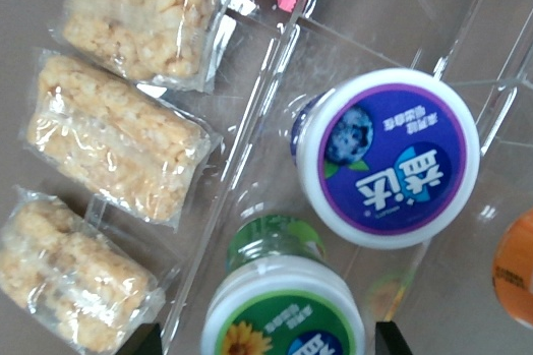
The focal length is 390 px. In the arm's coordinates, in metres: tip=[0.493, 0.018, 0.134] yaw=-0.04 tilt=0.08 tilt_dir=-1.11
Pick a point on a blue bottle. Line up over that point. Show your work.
Blue bottle: at (389, 156)
Where the gripper would land: (271, 328)
Gap right in the picture ≈ 0.037 m
Gap up in the picture ≈ 0.071 m
Picture right, in the arm's axes = (cos(yaw), sin(yaw)) = (cos(-0.04), sin(-0.04)) = (0.999, -0.040)
Picture up, in the arm's axes = (-sin(yaw), cos(yaw)) = (0.040, 0.999)
Move = gap right × picture right + gap up × picture up = 0.037 × (0.999, -0.040) + 0.071 × (0.040, 0.999) = (0.040, 0.069) m
Target = tip + move = (0.493, 0.018) + (0.040, 0.069) = (0.533, 0.087) m
Distance to move = √(0.040² + 0.069²) = 0.080 m
Lined up already (within 0.02 m)? 0.080 ≥ 0.02, so no
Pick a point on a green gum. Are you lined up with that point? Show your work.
Green gum: at (282, 349)
Where the gripper would land: (271, 328)
Gap right in the picture ≈ 0.005 m
Gap up in the picture ≈ 0.009 m, after correcting for the viewing angle (in raw pixels, the point is below the landing spot)
Picture right, in the arm's axes = (cos(yaw), sin(yaw)) = (cos(-0.04), sin(-0.04)) = (0.999, -0.040)
Picture up, in the arm's axes = (-sin(yaw), cos(yaw)) = (0.040, 0.999)
Move = gap right × picture right + gap up × picture up = 0.005 × (0.999, -0.040) + 0.009 × (0.040, 0.999) = (0.005, 0.009) m
Target = tip + move = (0.493, 0.018) + (0.005, 0.009) = (0.498, 0.027) m
Distance to move = √(0.005² + 0.009²) = 0.010 m
Lined up (within 0.02 m)? 0.010 < 0.02, so yes
